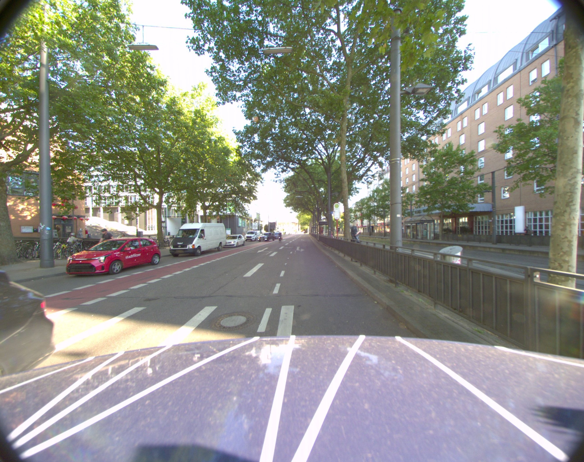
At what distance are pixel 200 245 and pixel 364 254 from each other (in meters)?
12.1

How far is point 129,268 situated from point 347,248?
991 centimetres

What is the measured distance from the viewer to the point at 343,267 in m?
8.56

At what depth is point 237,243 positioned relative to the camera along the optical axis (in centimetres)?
2385

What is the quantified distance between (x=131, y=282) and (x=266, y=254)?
906 centimetres

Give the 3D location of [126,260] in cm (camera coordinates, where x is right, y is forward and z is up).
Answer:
(-727, 896, -118)

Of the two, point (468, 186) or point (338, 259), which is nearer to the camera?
point (338, 259)

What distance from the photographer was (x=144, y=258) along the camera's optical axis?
1002 cm

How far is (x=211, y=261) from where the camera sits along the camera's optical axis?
12315 mm

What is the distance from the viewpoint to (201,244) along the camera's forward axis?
1523 cm

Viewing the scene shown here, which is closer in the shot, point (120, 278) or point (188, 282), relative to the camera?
point (188, 282)

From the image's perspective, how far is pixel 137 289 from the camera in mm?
6587

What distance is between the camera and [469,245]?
690 inches

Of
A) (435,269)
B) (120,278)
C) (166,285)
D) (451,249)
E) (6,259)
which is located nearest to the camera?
(435,269)

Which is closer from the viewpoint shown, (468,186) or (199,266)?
(199,266)

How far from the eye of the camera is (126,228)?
5629cm

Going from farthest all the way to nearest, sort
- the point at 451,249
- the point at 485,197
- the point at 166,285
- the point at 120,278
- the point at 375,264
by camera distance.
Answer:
the point at 485,197 → the point at 451,249 → the point at 120,278 → the point at 166,285 → the point at 375,264

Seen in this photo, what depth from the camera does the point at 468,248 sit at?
16.6 m

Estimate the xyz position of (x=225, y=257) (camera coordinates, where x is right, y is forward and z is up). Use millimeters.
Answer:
(-4704, 14253, -1683)

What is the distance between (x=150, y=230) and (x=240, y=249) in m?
55.5

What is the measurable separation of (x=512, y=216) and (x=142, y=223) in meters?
82.5

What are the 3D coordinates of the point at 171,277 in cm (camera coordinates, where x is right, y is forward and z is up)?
(-485, 817, -176)

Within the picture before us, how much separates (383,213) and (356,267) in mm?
43467
